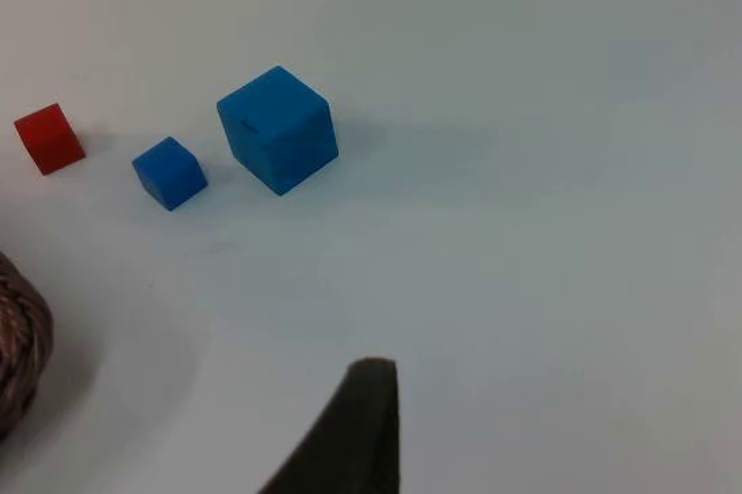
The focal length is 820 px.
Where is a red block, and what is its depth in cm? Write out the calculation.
Position in the image: (46, 134)
Opposite edges: (36, 112), (63, 165)
Span in pixels = √((63 - 36)² + (165 - 112)²) = 59 px
Actual span ≈ 3.7 cm
Depth = focal length · actual span / span in pixels = 820 · 3.7 / 59 = 51.4 cm
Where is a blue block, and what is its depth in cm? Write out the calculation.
Position in the image: (275, 118)
Opposite edges: (249, 82), (310, 173)
Span in pixels = √((310 - 249)² + (173 - 82)²) = 110 px
Actual span ≈ 6.7 cm
Depth = focal length · actual span / span in pixels = 820 · 6.7 / 110 = 49.9 cm
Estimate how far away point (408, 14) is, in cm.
62.7
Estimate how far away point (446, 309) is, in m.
0.45
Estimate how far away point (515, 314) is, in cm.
44.8
